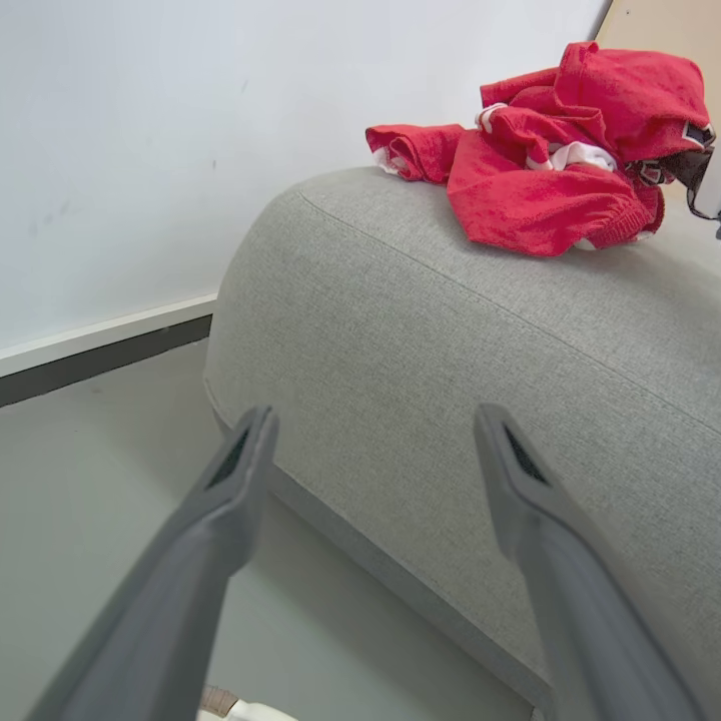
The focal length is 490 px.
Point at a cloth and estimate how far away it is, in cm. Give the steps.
Pixel: (605, 111)
Edges: (452, 204), (703, 100)
Size in pixels = √((703 − 452)² + (204 − 100)²) = 272 px
Physical size ≈ 20.5 cm
Distance from the camera = focal length × physical size / size in pixels = 490 × 20.5 / 272 = 36.9 cm
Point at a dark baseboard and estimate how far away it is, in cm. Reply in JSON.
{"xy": [186, 331], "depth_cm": 69.7}
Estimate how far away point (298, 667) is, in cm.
41.3
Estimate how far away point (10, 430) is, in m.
0.51
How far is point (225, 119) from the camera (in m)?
0.57
